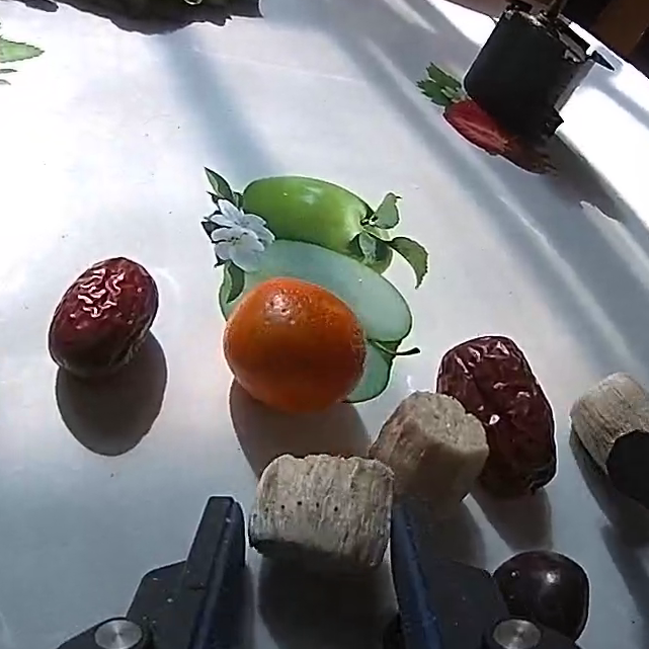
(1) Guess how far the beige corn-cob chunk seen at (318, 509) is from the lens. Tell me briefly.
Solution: Roughly 110 mm from the viewpoint.
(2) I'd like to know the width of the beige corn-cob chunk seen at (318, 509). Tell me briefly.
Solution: Looks like 25 mm.
